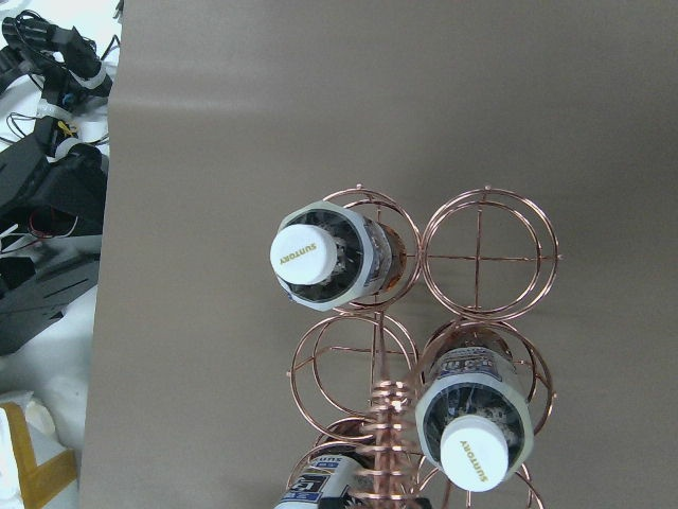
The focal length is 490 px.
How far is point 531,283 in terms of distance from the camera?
49.6cm

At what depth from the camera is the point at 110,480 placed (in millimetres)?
580

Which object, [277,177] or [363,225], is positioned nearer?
[363,225]

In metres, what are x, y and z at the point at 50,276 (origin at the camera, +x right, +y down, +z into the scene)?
(-0.330, 0.021, 0.561)

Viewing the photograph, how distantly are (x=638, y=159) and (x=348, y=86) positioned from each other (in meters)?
0.299

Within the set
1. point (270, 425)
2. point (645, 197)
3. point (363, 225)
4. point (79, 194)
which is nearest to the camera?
point (363, 225)

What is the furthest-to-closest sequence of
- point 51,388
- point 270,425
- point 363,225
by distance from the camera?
point 51,388 → point 270,425 → point 363,225

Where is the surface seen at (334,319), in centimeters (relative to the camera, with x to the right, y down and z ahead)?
(-0.6, 6.6, 52.4)

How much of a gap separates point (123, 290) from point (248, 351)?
16.6cm

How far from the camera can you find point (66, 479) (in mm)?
663

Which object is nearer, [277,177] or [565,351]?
[565,351]

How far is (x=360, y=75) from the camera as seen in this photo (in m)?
0.524

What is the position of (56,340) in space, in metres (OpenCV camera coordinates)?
(-0.399, 0.118, 0.695)

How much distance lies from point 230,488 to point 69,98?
0.540m

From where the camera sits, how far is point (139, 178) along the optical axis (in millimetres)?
568

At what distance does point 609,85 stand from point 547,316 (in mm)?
236

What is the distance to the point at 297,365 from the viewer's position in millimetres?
541

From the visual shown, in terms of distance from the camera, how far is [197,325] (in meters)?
0.560

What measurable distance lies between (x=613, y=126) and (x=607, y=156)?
1.16 inches

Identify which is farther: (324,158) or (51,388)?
(51,388)

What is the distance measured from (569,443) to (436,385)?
0.283m

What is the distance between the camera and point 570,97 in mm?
489

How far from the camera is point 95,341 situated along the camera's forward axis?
58.0 cm
